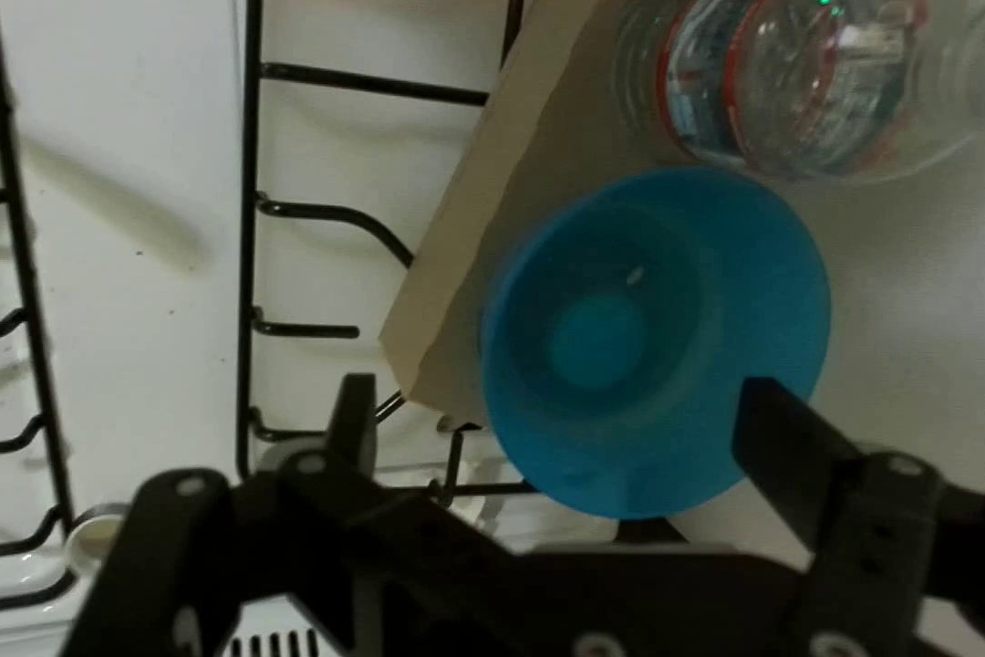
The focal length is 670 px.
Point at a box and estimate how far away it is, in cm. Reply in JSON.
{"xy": [469, 246], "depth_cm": 26.1}
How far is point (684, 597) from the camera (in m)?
0.087
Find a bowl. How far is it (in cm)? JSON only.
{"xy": [642, 355], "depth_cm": 27.8}
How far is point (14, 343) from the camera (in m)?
0.331
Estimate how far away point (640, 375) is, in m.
0.280
